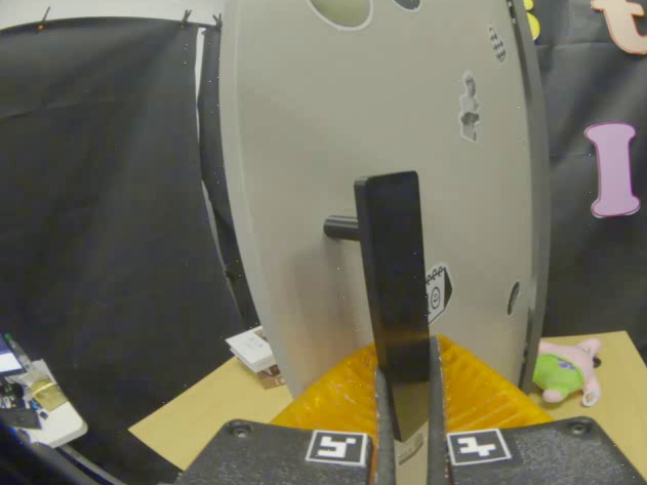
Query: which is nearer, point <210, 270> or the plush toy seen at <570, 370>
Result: the plush toy seen at <570, 370>
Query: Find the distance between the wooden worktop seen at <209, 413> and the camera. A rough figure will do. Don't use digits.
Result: seventy-two centimetres
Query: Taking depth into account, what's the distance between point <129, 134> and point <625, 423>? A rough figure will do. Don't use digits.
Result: one hundred sixty-one centimetres
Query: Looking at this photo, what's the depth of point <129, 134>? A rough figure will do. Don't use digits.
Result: ninety-six centimetres
